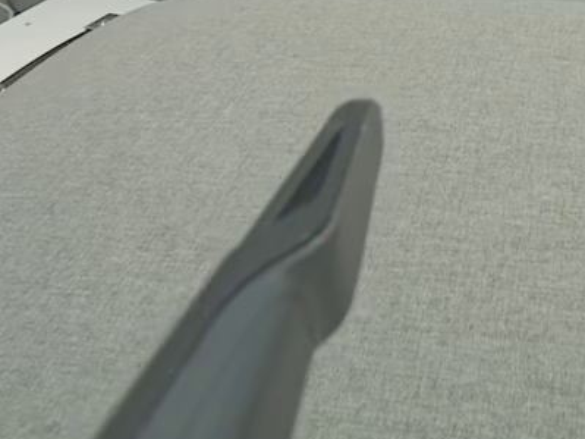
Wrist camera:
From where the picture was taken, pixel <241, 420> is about 7.1 centimeters away.
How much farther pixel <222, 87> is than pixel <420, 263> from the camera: 11.6 centimeters.
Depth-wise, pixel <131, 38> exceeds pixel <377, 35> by 5.9 centimeters.
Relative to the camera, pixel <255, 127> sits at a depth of 34.1 centimeters.
